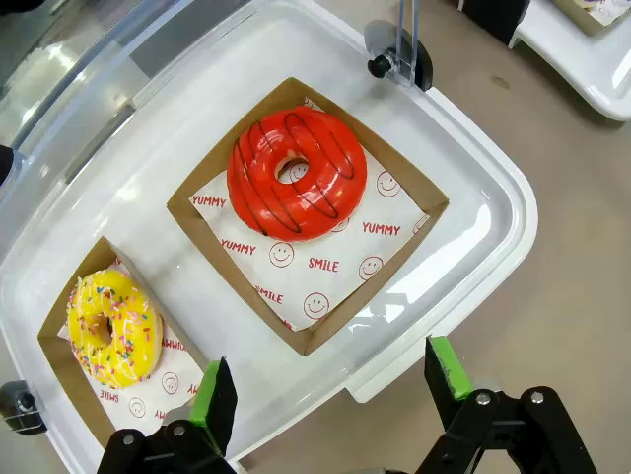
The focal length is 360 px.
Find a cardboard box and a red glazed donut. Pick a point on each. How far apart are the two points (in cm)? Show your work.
Cardboard box: at (290, 94), depth ≈ 23.9 cm
Red glazed donut: at (301, 209), depth ≈ 21.3 cm
Offset in the image plane ≈ 8.6 cm
Depth offset = 23.9 − 21.3 = 2.6 cm
Straight-line distance = √(offset in the image plane² + depth offset²) = √(8.6² + 2.6²) = 9.0 cm
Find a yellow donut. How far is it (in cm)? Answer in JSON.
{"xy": [119, 359], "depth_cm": 22.1}
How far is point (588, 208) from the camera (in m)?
0.22
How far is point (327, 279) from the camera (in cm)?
23.3
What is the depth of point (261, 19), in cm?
27.3
